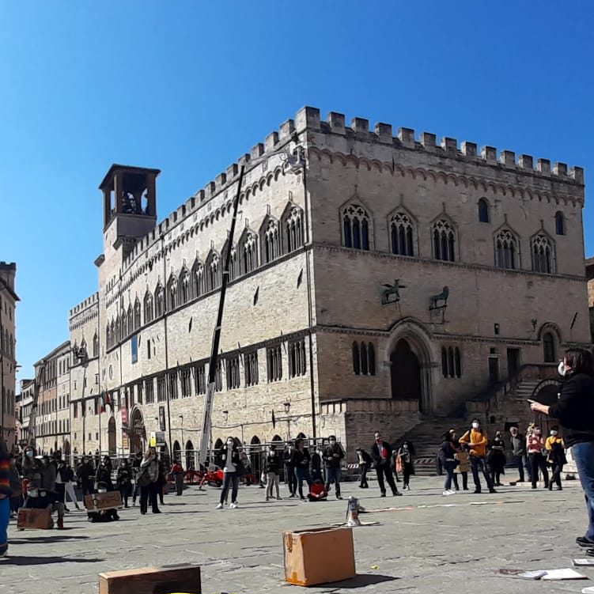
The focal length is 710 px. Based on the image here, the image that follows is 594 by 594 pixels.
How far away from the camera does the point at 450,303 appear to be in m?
35.4

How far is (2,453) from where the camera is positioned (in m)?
7.70

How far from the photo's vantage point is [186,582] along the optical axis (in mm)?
3893

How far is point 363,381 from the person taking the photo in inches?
1261

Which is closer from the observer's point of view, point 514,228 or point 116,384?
point 514,228

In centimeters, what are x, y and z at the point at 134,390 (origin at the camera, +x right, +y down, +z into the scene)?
(-1115, 639, 4745)

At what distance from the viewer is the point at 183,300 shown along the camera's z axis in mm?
42041

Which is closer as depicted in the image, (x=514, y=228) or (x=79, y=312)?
(x=514, y=228)

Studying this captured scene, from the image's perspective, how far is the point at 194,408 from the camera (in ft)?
127

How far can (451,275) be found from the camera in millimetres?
35930

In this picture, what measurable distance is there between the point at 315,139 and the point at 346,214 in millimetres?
3544

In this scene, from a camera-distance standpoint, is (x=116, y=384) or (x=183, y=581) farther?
(x=116, y=384)

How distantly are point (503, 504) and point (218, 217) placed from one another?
1110 inches

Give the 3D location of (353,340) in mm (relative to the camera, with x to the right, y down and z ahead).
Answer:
(2462, 2062, 32317)

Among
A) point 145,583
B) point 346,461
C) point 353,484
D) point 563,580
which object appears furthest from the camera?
point 346,461

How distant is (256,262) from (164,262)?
1042cm

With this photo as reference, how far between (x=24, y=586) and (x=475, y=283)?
32794 millimetres

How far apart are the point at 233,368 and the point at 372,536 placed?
28355 millimetres

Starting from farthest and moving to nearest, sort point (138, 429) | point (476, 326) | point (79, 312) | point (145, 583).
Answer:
point (79, 312) → point (138, 429) → point (476, 326) → point (145, 583)

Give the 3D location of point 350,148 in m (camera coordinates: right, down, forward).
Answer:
(2.30, -6.52, 34.33)

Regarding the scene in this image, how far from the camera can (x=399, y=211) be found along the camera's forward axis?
3523 centimetres

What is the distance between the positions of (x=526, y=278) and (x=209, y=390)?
19792 millimetres

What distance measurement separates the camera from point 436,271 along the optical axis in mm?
35568
